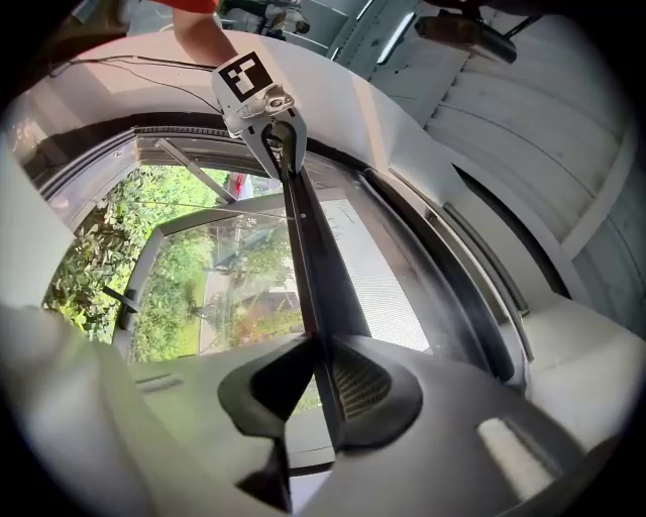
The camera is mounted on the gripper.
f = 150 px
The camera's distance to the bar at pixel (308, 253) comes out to 14 cm.
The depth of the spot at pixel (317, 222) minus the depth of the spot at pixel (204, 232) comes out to -28 cm.
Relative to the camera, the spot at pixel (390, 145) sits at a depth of 45 cm.
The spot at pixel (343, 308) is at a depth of 12 cm.
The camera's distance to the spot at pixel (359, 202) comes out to 49 cm.
